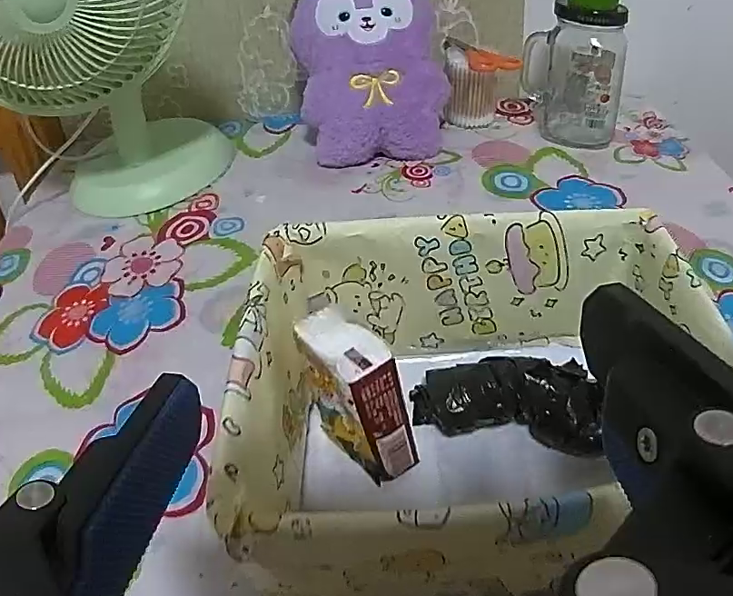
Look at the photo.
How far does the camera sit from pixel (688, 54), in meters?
0.586 m.
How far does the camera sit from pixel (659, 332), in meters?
0.082 m.
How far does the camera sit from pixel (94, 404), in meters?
0.313 m.
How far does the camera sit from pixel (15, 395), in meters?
0.317 m.
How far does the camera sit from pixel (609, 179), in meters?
0.463 m.
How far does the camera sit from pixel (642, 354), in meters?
0.085 m.
